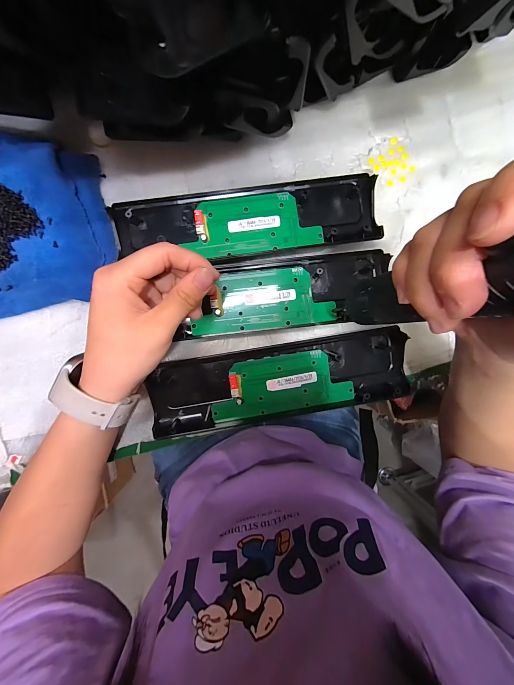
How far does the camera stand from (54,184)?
25.5cm

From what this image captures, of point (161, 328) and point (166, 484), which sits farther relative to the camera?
point (166, 484)

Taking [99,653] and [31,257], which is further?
[31,257]

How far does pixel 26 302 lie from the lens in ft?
0.84

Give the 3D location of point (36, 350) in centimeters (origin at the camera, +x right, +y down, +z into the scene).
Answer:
(-20.9, 0.8, 26.6)

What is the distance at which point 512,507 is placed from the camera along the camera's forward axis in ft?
0.74

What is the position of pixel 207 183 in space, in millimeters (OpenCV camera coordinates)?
(-48, -155, 273)

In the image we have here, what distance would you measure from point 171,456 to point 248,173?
0.42 metres

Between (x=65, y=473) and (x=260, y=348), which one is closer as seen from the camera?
(x=65, y=473)

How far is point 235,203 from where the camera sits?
26.6 cm

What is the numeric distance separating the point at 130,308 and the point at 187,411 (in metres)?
0.12

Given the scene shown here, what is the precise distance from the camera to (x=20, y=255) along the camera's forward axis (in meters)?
0.26

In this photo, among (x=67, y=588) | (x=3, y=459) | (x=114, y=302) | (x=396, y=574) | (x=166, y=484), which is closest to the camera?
(x=114, y=302)

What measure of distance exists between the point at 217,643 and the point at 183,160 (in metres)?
0.39

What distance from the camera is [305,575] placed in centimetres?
21.3

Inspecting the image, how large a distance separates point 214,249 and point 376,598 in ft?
0.96

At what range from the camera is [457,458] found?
0.923 ft

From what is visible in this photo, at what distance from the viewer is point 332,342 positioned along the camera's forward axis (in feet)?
0.91

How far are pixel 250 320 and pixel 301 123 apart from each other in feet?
0.66

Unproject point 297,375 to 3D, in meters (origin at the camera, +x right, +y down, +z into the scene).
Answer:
(0.039, 0.031, 0.271)

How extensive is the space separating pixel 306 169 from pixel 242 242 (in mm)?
99

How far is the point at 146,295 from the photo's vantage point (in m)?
0.21

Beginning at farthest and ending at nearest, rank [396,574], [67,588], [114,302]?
[67,588], [396,574], [114,302]
